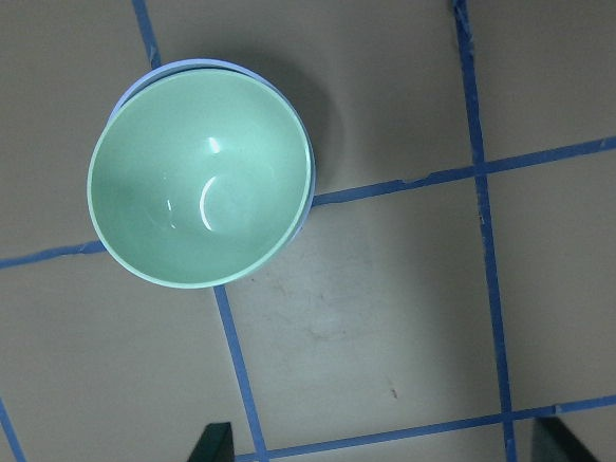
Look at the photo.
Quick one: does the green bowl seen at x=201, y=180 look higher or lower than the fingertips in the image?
In the image, the green bowl seen at x=201, y=180 appears higher than the fingertips.
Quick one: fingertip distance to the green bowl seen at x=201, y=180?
That's about 297 mm.
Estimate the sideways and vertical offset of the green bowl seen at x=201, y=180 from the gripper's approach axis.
Shift 129 mm to the left and 91 mm up.
